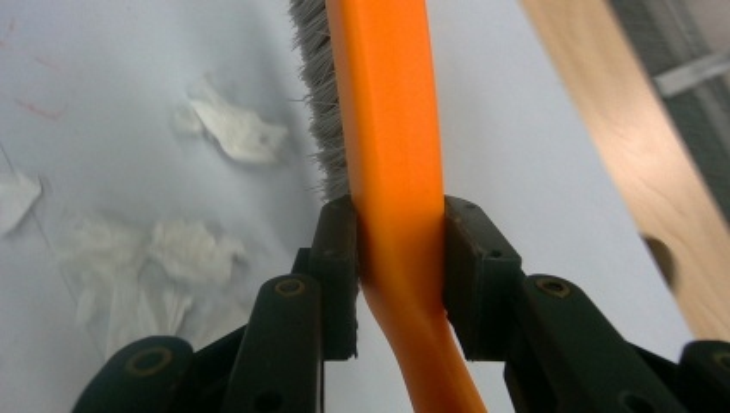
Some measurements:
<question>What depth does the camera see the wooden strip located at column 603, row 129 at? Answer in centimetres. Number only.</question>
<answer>27.5</answer>
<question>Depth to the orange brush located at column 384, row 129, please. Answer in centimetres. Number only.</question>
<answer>8.8</answer>
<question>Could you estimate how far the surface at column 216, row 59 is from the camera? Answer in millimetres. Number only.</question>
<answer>194</answer>
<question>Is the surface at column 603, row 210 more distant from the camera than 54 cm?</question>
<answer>no</answer>
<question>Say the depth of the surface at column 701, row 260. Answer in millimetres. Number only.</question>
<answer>282</answer>
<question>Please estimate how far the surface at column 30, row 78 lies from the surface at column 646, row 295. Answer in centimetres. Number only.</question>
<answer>36.4</answer>
